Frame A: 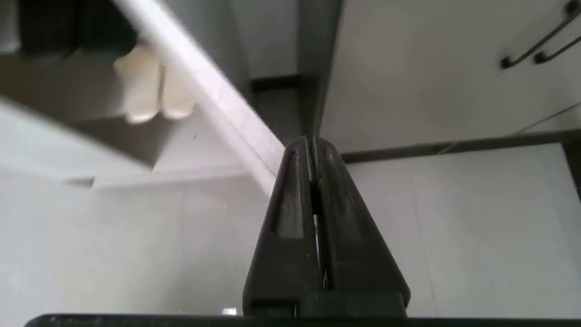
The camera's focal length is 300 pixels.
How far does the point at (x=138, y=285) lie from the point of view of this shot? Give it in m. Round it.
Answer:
1.03 m
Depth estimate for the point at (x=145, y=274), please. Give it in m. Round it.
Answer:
1.04 m
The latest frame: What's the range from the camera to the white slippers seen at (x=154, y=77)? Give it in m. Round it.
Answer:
0.65 m
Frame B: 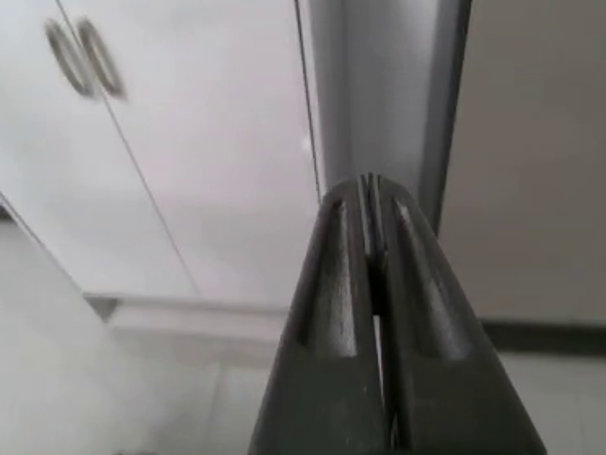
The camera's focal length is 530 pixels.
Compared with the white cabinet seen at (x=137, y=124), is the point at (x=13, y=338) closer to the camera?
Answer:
No
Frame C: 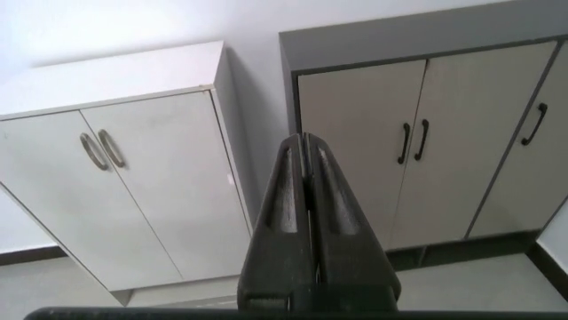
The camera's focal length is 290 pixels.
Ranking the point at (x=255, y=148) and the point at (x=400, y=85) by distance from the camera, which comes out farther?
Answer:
The point at (x=255, y=148)
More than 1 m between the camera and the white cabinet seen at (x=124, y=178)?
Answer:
No
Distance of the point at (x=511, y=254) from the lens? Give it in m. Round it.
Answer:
1.17 m
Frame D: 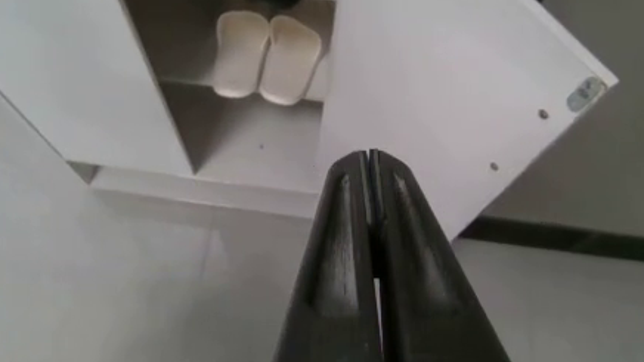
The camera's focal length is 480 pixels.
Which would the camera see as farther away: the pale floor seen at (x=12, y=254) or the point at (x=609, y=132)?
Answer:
The pale floor seen at (x=12, y=254)
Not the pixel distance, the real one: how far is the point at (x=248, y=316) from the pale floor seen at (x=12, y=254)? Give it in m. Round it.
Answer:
0.61 m
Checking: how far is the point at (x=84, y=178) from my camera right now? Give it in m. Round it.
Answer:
1.26 m
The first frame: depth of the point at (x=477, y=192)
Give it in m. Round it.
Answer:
1.02 m
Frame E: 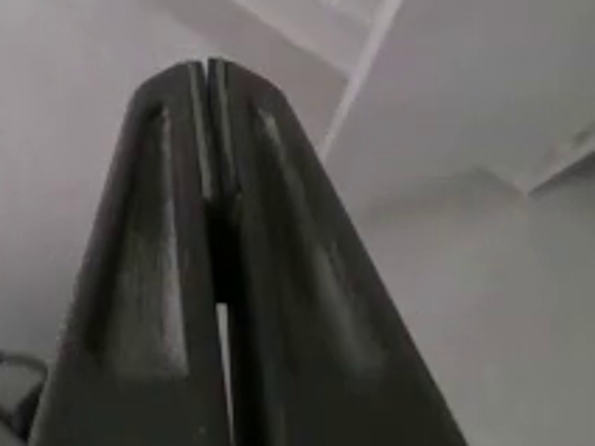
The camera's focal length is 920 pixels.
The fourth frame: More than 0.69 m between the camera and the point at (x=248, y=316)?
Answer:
Yes
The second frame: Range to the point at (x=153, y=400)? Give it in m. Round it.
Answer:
1.22 m
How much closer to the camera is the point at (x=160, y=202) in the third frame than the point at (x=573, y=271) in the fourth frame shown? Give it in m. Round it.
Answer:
0.39 m
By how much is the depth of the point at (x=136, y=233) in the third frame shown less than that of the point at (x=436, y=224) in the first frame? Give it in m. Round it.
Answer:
0.14 m
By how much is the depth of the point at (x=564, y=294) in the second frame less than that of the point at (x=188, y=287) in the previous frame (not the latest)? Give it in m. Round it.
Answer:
0.21 m
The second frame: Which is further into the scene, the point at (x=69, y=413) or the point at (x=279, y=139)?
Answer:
The point at (x=69, y=413)
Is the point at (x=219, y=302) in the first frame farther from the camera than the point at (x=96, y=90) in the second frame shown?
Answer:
Yes
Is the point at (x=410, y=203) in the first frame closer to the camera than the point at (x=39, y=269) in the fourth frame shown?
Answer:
Yes
